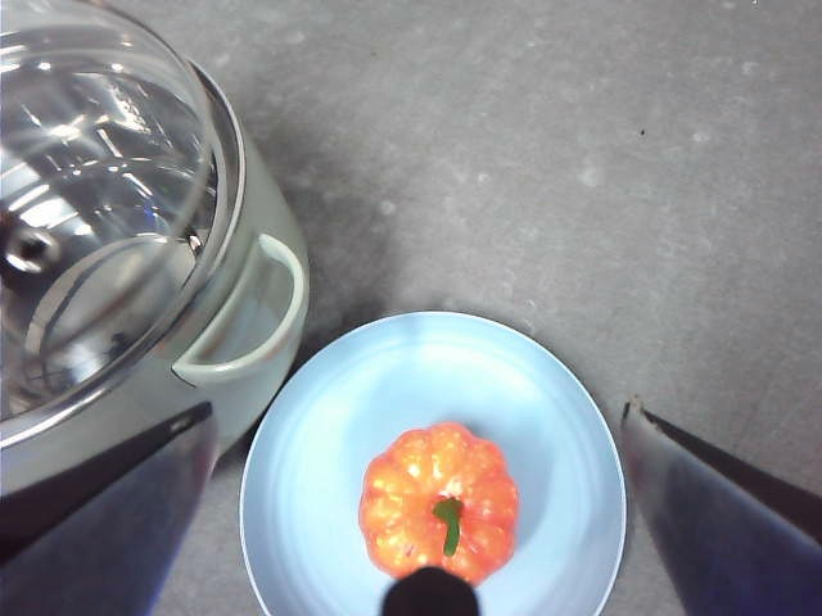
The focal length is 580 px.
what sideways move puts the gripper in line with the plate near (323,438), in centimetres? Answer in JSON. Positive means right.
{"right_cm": -5.7}

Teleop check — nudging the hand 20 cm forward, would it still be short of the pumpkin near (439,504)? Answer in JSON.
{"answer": false}

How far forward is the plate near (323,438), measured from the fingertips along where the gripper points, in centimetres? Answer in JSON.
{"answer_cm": 17.5}

